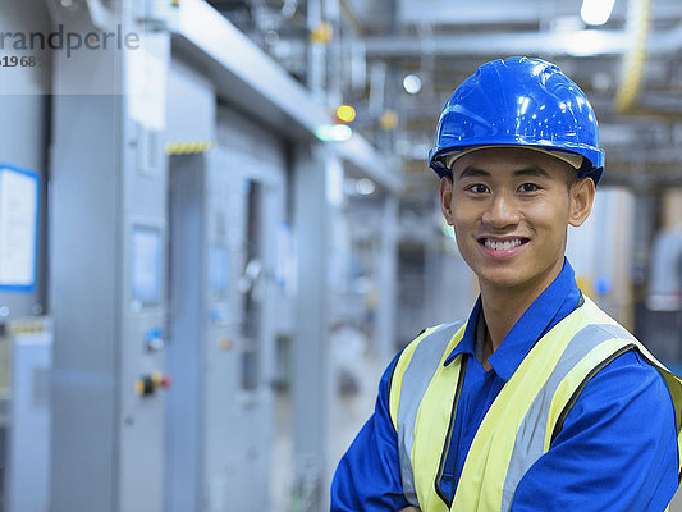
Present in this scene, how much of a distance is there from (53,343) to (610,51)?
5.50 metres

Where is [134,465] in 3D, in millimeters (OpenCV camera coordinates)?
(-745, 756, 2850)

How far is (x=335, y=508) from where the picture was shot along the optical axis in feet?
4.74

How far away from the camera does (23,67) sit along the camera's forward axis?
104 inches

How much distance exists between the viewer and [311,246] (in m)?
5.64

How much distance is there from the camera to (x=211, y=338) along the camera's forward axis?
13.1 feet

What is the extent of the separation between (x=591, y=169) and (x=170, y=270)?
9.13ft

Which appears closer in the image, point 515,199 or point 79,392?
point 515,199

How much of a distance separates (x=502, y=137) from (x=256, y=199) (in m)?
3.90

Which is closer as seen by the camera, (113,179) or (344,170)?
(113,179)

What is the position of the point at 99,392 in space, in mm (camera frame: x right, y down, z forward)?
(-831, 468, 2707)

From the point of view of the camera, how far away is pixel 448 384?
4.66 ft

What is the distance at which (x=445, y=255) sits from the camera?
16.6 m

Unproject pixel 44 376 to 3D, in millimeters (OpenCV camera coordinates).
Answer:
(-1482, 604, 3933)

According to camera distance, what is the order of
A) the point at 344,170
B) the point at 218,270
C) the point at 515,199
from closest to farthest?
the point at 515,199 → the point at 218,270 → the point at 344,170

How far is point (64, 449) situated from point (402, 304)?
1371 centimetres

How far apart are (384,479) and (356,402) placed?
791cm

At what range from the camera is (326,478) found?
5636mm

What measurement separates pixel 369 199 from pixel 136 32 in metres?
10.6

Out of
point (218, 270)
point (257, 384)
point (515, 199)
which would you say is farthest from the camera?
point (257, 384)

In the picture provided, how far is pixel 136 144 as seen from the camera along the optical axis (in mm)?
2803

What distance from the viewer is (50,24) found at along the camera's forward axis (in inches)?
106
